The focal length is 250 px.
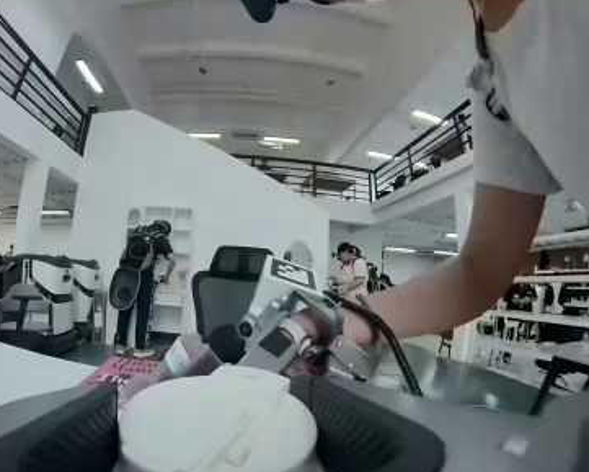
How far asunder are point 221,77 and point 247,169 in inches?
51.61

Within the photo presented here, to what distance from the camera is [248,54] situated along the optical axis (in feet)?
8.424

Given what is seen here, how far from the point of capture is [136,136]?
10.352ft

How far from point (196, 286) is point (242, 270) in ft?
0.812

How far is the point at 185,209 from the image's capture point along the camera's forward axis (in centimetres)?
316.8

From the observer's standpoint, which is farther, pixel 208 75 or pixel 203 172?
pixel 203 172

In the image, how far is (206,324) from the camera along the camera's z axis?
1075 millimetres

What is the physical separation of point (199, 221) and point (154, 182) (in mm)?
906

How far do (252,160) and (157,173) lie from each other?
1.536 meters

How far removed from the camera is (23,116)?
5.023ft

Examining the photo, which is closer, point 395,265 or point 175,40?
point 175,40

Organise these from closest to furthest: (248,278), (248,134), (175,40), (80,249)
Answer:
1. (248,278)
2. (175,40)
3. (80,249)
4. (248,134)

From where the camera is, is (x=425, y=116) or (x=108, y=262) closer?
(x=108, y=262)

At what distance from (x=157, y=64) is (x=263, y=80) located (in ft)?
4.451

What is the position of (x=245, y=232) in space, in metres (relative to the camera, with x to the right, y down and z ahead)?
(-0.677, -0.053, 3.426)

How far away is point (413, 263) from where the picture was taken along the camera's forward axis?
6367mm

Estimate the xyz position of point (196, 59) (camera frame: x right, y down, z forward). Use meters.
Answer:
(-1.023, -2.171, 2.512)

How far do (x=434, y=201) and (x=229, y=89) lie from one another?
362.4 centimetres

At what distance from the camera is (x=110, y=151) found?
3.004 metres

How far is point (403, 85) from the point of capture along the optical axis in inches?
115.91

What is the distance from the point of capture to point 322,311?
22.7 cm

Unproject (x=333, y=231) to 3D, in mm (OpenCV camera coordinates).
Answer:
(647, -84, 4193)

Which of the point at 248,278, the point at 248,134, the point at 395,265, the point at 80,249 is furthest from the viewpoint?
the point at 395,265
